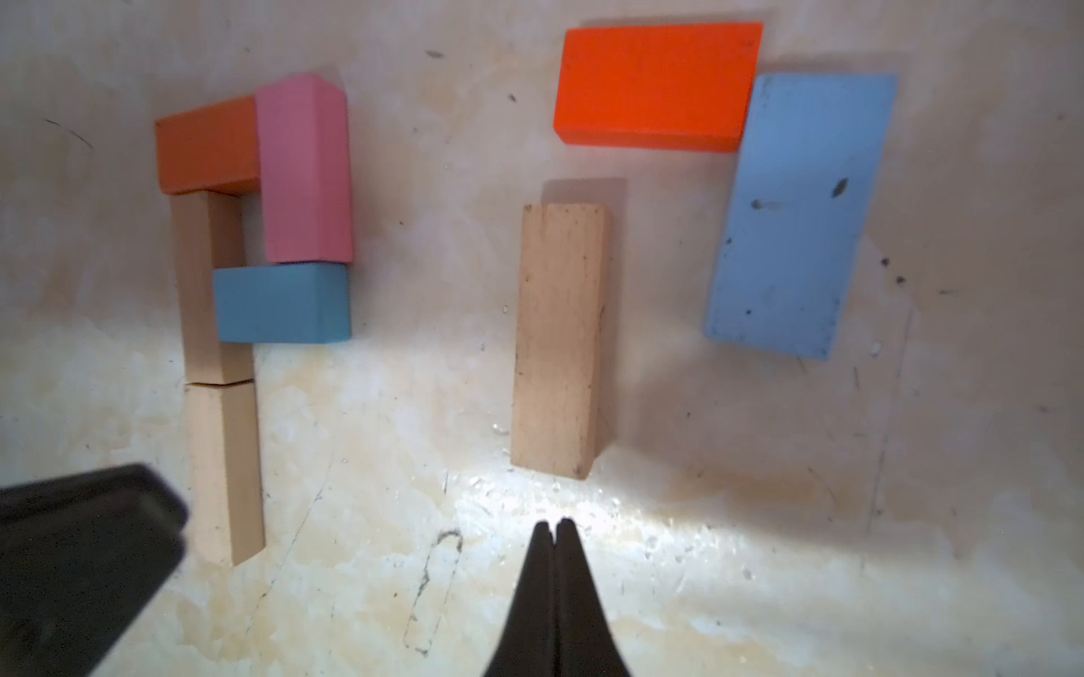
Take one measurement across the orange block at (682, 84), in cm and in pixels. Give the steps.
Physical size ≈ 4.9 cm
Edges: (559, 78), (751, 88)
Apparent size = √((751 − 559)² + (88 − 78)²) = 192 px
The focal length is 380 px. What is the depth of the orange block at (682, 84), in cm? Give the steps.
Distance = focal length × physical size ÷ apparent size = 380 × 4.9 ÷ 192 = 9.7 cm
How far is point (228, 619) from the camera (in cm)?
19.2
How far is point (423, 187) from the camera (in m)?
0.137
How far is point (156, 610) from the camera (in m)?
0.212
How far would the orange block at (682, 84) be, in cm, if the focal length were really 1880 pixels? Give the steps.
Distance = focal length × physical size ÷ apparent size = 1880 × 4.9 ÷ 192 = 48.0 cm
